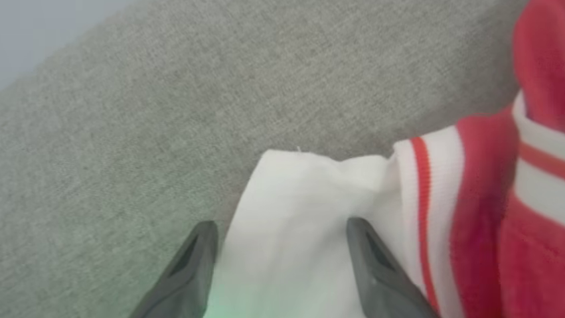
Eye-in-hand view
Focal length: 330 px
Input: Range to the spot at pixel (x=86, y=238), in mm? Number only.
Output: 123
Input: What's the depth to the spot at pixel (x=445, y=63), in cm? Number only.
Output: 12.0
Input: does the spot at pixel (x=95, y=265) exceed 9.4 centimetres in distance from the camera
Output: yes
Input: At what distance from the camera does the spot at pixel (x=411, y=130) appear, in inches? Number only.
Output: 4.5
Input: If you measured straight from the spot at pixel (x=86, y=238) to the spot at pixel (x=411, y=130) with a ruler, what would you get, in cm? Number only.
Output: 12.7
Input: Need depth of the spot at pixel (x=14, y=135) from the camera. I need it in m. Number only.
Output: 0.146
